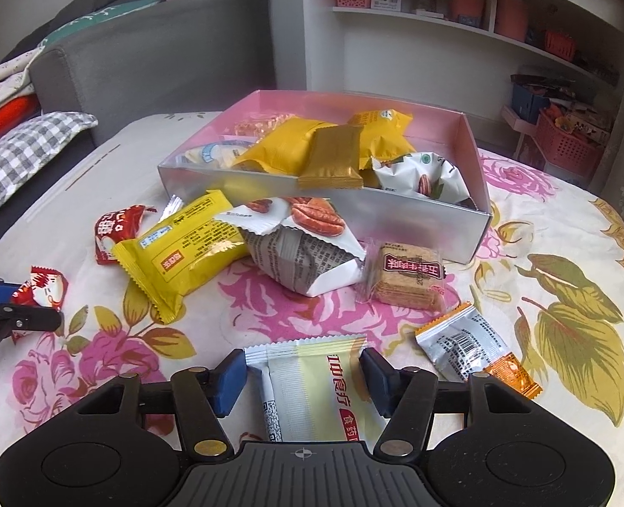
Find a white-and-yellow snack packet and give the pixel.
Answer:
[317, 392]

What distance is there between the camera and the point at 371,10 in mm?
744

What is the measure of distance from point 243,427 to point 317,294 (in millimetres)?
88

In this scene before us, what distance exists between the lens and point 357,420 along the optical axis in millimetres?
115

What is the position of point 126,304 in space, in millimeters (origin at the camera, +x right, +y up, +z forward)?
(-130, -34, 194)

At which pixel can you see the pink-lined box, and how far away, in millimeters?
(471, 232), 188 millimeters

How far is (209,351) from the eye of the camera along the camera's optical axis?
16.9cm

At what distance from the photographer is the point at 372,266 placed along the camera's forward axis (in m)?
0.191

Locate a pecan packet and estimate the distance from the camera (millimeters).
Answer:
(304, 243), 152 millimeters

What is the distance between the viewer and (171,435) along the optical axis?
0.432 ft

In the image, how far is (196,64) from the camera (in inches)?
26.13

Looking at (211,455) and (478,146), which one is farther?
(478,146)

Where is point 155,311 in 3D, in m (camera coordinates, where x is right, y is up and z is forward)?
(-0.104, -0.037, 0.190)

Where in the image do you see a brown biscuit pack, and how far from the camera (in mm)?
[408, 276], 177 mm

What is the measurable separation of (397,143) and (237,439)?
240 millimetres

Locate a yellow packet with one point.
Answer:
[180, 252]

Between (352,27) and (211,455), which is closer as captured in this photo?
(211,455)

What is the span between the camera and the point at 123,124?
0.528m

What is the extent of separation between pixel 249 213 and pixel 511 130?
1.232 meters

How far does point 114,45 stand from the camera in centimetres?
42.4

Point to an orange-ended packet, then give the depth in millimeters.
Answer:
[474, 350], 151 millimeters

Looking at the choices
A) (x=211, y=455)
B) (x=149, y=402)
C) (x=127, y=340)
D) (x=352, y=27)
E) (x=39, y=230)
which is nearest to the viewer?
(x=211, y=455)

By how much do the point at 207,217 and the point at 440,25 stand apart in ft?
3.645
